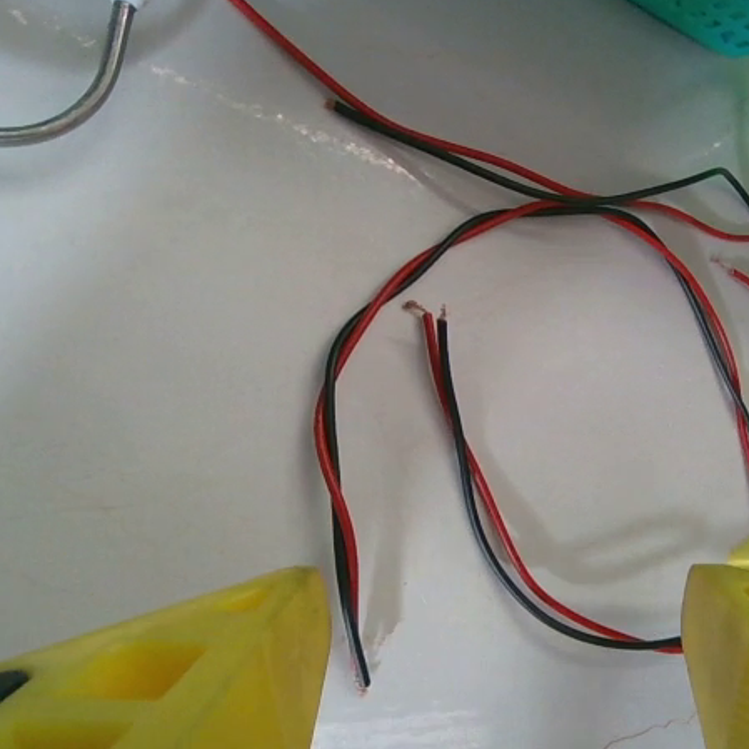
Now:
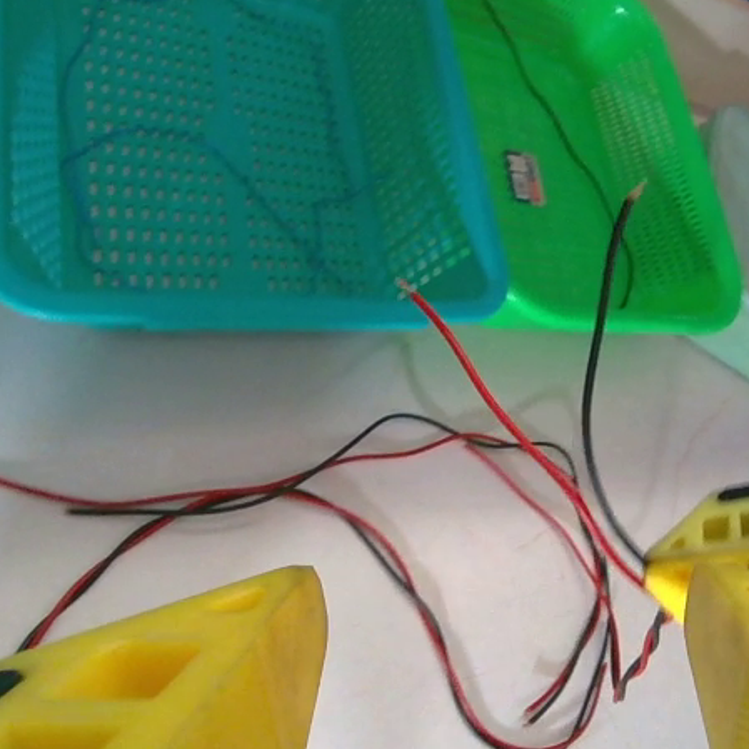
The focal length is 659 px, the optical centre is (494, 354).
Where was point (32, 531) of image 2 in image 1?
[279, 108]
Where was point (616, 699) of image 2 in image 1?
out of view
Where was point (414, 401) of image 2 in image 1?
[739, 170]
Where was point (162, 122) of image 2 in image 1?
out of view
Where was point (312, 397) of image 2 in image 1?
[637, 106]
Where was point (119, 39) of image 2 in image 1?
out of view
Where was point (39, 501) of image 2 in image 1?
[295, 70]
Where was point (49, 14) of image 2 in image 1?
out of view
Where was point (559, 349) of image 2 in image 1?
out of view
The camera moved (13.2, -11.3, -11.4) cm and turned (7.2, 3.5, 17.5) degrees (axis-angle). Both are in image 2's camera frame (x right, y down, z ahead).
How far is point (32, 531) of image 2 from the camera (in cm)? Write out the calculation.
In image 1: (279, 108)
Lens distortion: small
With the camera's turn undone = (279, 108) rotated by (-7.2, -3.5, -17.5) degrees = (190, 273)
Parallax in y = 273 - 531 = -258 px
Pixels from centre = 273 - 354 = -81 px
Depth = (focal length * move down - pixels from centre * move ahead) / parallax = (659 * (-11.3) - (-81) * (-11.4)) / (-258) = (-7446.7 - 923.4) / (-258) = -8370.1 / (-258) = 32.4 cm
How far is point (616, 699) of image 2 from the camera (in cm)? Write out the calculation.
In image 1: out of view, so can't triangulate
Estimated depth: about 45.9 cm
